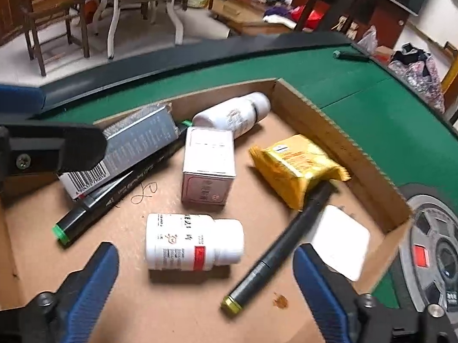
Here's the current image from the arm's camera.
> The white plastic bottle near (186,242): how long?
5.7 cm
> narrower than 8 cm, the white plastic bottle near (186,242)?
yes
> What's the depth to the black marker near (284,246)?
16.9 cm
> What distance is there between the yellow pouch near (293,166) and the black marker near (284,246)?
6.3 cm
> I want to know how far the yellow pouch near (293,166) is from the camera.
19.4 cm
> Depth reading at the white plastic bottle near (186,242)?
14.1 cm
